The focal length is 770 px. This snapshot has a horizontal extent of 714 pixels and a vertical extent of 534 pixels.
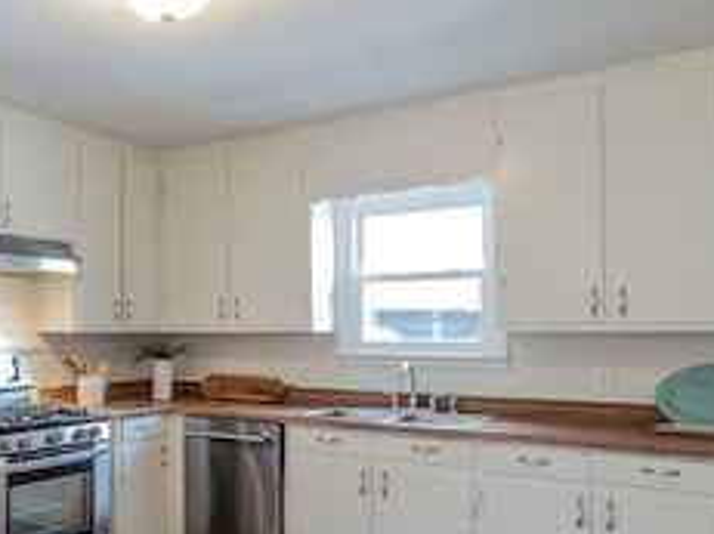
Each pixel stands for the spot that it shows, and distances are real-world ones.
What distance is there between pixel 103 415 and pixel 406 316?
174 cm

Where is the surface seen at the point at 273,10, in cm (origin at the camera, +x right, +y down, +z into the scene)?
(-33, -89, 279)

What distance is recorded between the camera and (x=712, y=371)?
375cm

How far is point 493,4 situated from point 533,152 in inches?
41.5

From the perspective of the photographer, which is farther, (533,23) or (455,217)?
(455,217)

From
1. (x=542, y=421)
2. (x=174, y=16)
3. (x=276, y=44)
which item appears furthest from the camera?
(x=542, y=421)

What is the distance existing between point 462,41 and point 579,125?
79 centimetres

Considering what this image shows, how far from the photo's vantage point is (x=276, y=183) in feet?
14.4

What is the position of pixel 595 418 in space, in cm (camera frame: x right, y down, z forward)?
(102, 72, 392)

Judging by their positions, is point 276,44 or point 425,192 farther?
point 425,192

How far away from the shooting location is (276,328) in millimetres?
4323

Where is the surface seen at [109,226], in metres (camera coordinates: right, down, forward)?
(-1.45, -0.23, 4.27)

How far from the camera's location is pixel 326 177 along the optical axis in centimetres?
430

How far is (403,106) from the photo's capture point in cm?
414

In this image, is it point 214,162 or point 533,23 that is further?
point 214,162

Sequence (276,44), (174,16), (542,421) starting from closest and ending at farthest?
(174,16)
(276,44)
(542,421)

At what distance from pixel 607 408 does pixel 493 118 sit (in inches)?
57.0

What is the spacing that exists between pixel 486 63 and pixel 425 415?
1.70 meters

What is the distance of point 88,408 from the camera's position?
3920 millimetres

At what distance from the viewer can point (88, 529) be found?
11.2 feet

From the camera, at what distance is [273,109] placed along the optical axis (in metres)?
4.01

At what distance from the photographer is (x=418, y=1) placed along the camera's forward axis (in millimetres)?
2846

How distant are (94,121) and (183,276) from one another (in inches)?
42.3
